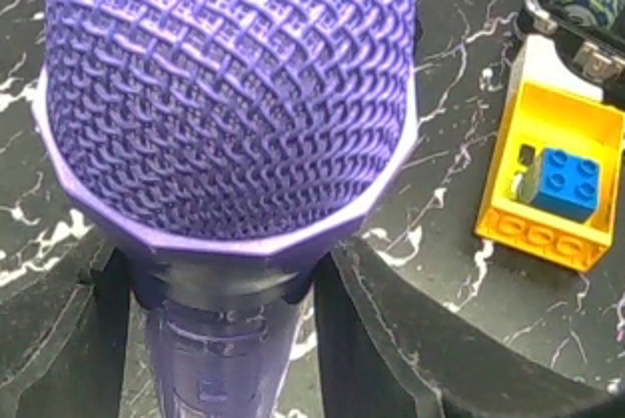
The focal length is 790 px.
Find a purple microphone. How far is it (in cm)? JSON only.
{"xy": [224, 103], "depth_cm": 7.8}
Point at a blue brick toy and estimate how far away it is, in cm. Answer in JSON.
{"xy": [562, 183], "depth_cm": 42.0}
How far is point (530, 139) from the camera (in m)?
0.475
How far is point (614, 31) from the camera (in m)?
0.517
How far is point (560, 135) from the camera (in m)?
0.479
